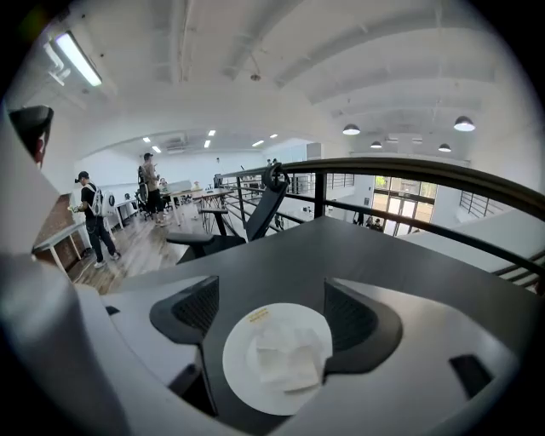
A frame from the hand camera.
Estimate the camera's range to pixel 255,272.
Approximately 0.28 metres.
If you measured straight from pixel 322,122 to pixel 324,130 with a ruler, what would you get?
Approximately 0.37 metres.
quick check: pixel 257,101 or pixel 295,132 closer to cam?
Pixel 257,101.
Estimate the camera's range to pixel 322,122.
Approximately 4.38 metres.
